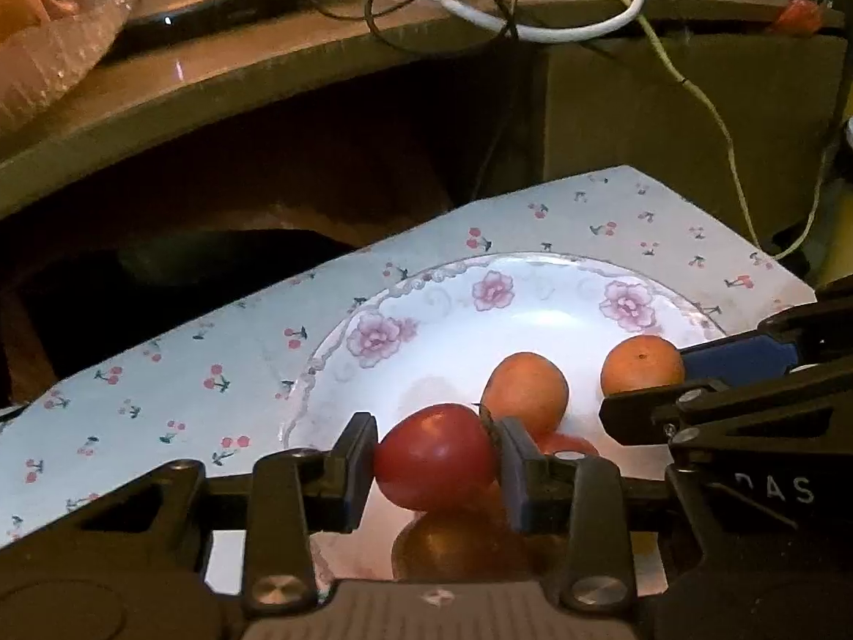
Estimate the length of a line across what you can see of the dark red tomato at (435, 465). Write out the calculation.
Real span ≈ 2.7 cm
Opposite edges: (412, 414), (454, 506)
Span in pixels = √((454 − 412)² + (506 − 414)²) = 101 px
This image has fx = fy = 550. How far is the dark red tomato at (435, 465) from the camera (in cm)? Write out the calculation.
Depth = focal length × real span ÷ span in pixels = 550 × 2.7 ÷ 101 = 14.7 cm
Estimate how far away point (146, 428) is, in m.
0.232
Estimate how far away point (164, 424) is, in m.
0.234
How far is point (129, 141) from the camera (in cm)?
20.0
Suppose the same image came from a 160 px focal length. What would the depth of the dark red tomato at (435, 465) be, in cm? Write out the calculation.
Depth = focal length × real span ÷ span in pixels = 160 × 2.7 ÷ 101 = 4.3 cm
